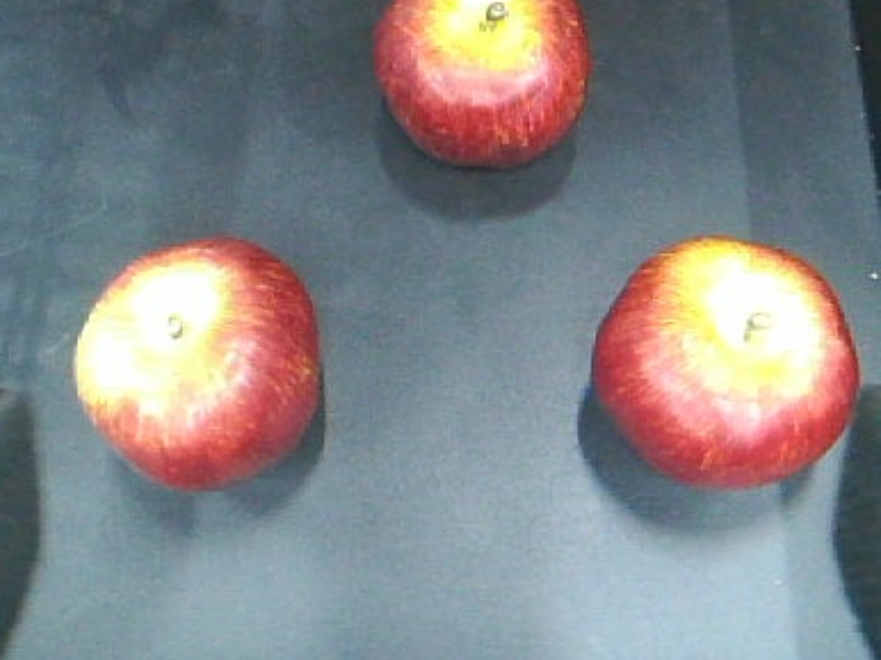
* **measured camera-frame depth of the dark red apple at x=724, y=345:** 326 millimetres
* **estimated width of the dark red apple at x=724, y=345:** 74 millimetres
